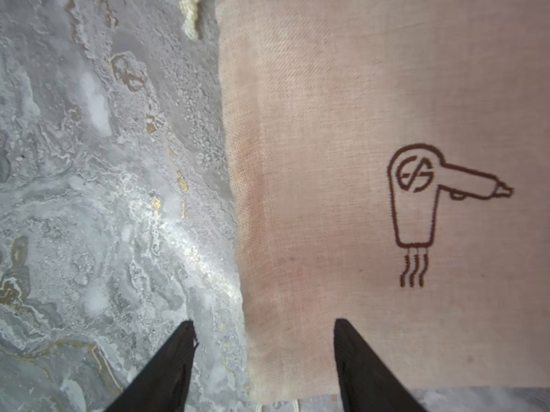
What's the remaining forward stroke to the flat beige pouch at x=359, y=178?
Roughly 56mm

Given the wrist camera frame, should the end effector be moved up or down to point directly at the flat beige pouch at x=359, y=178?
Up

Should the hand be moved left or right to match up with the flat beige pouch at x=359, y=178?
Right

